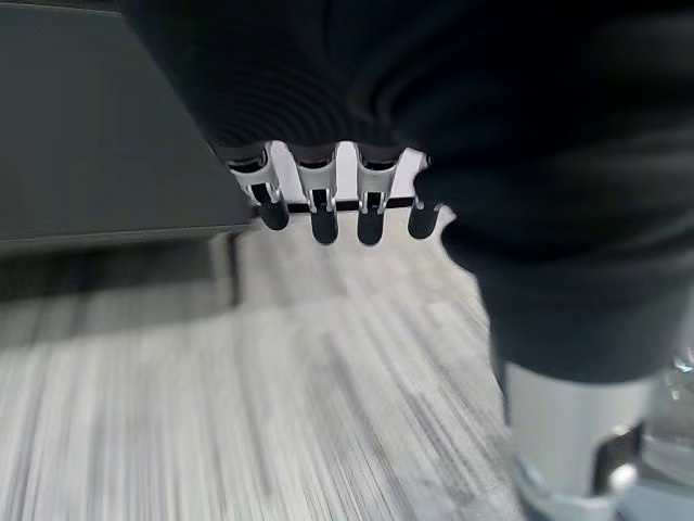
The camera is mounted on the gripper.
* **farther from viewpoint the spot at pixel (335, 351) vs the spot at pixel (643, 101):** the spot at pixel (335, 351)
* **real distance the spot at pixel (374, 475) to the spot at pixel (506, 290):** 0.621 metres
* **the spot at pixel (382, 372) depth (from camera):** 0.745 metres
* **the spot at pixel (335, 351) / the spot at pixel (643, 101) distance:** 0.746 metres
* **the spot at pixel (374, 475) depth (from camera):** 0.581 metres
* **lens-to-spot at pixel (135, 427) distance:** 0.554 metres
